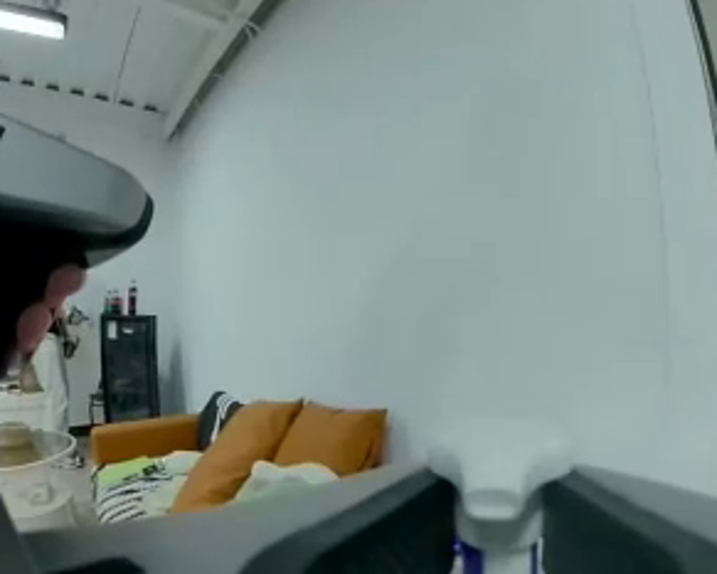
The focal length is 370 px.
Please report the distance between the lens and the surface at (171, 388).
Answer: 324.9 centimeters
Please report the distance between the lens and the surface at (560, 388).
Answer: 55.3 centimeters
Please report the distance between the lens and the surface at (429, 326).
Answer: 81.1 centimeters
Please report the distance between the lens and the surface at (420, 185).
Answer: 85.0 centimeters
